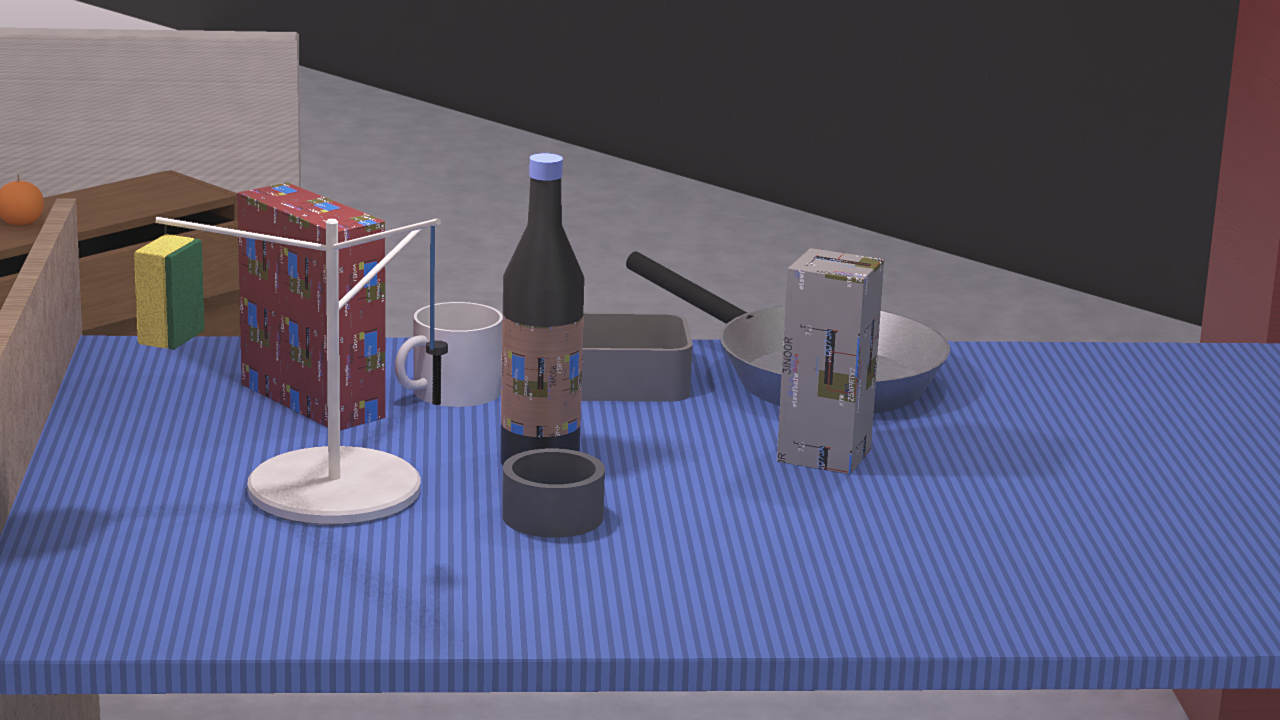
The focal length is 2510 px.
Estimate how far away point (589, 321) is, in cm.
264.8
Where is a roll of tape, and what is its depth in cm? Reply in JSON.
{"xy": [553, 492], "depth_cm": 222.8}
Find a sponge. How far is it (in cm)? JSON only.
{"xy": [169, 291], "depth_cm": 216.6}
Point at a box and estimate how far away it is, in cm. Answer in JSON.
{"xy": [829, 360], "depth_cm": 237.2}
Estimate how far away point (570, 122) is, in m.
5.921
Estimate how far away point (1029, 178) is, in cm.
505.0
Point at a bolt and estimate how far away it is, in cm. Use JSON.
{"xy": [437, 352], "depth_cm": 215.0}
